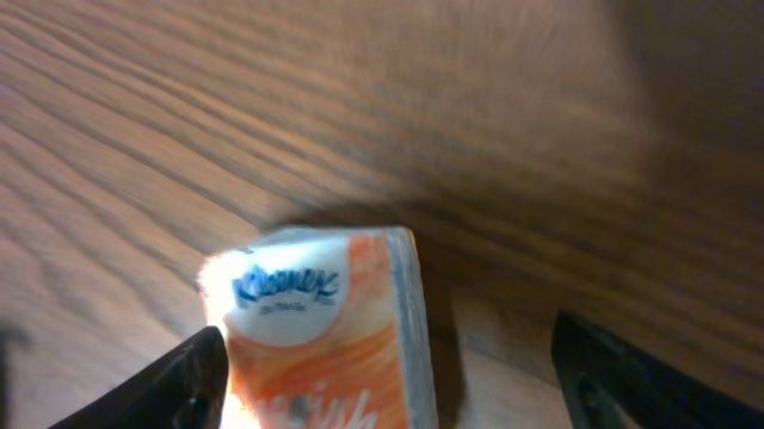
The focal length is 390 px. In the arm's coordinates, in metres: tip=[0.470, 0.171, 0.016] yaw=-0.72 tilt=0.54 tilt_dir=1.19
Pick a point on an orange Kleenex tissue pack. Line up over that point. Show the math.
Orange Kleenex tissue pack: at (314, 299)
Where the gripper would land: (377, 354)
Error right in the image ≈ -0.014 m
Error up in the image ≈ 0.014 m
Image right, in the arm's axes = (cos(yaw), sin(yaw)) = (cos(-0.72), sin(-0.72)) = (0.752, -0.659)
Image up, in the arm's axes = (-sin(yaw), cos(yaw)) = (0.659, 0.752)
Move = error right × image right + error up × image up = -0.014 × (0.752, -0.659) + 0.014 × (0.659, 0.752) = (-0.001, 0.020) m
Goal = tip + move = (0.470, 0.171) + (-0.001, 0.020) = (0.469, 0.191) m
Distance to move = √((-0.001)² + 0.020²) = 0.02002 m
Lined up already (within 0.02 m)? 0.02002 ≥ 0.02, so no
